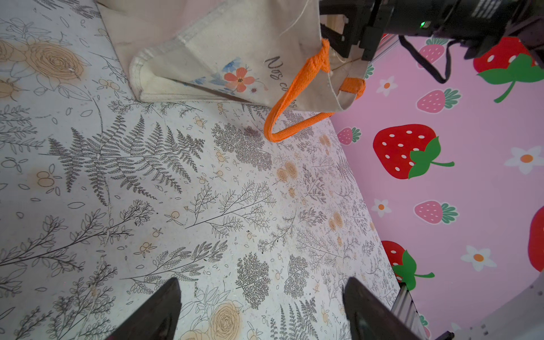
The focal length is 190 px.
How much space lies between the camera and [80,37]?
22.2 cm

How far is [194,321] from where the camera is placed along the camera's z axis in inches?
7.58

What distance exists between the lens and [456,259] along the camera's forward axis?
0.531m

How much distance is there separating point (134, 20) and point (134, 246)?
0.844 ft

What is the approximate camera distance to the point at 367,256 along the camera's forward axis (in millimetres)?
499

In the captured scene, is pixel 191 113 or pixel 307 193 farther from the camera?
pixel 307 193

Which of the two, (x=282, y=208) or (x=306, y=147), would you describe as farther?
(x=306, y=147)

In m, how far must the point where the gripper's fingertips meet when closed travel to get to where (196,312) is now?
0.149

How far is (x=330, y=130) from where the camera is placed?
67.8 cm

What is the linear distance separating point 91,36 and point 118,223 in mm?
221

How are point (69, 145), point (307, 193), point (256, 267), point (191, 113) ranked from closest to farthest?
point (69, 145), point (256, 267), point (191, 113), point (307, 193)

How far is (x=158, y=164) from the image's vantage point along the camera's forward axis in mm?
228

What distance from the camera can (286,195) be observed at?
0.369 m

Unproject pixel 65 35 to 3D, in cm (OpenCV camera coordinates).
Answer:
(-22.4, -14.8, 21.2)

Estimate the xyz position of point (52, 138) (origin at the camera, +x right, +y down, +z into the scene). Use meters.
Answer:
(-0.195, -0.033, 0.174)

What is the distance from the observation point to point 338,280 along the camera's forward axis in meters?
0.378

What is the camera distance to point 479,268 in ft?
1.645

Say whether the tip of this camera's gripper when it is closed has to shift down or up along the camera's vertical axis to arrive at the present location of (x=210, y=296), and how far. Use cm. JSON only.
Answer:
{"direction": "down", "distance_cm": 7.5}

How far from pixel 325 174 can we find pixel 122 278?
46.2cm

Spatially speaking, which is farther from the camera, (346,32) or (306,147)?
(306,147)

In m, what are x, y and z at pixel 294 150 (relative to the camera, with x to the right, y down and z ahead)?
(0.069, -0.059, 0.456)

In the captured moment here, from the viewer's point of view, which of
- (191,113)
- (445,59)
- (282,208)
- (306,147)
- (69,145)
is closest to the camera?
(69,145)

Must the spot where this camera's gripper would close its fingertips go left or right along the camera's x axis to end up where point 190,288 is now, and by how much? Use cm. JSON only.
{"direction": "left", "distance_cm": 8.0}

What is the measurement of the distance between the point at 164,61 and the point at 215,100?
0.107 metres

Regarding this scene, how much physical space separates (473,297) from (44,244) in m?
0.851

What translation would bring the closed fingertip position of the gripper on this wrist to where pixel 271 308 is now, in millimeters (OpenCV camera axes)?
(8, 116, 162)

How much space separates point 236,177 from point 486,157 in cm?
65.9
